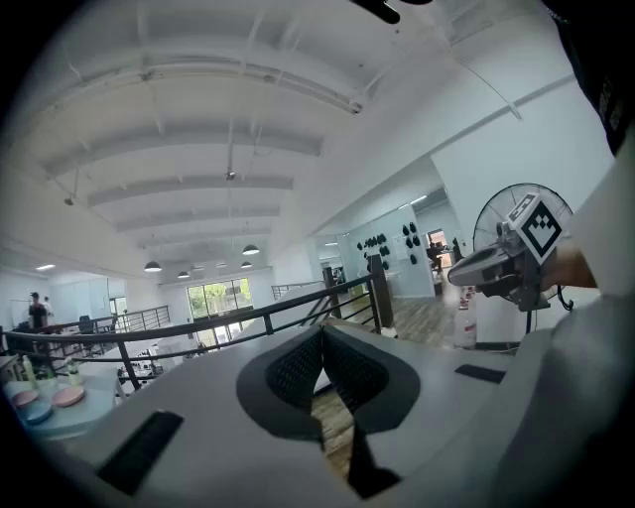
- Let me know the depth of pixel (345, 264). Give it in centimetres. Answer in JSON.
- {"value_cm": 497}
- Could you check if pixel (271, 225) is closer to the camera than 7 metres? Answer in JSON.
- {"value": true}
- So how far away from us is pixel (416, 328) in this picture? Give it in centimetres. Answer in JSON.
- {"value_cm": 192}
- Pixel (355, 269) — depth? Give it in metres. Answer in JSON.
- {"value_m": 5.06}
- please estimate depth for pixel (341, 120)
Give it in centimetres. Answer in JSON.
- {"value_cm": 212}
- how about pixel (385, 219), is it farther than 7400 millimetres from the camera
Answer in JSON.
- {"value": false}
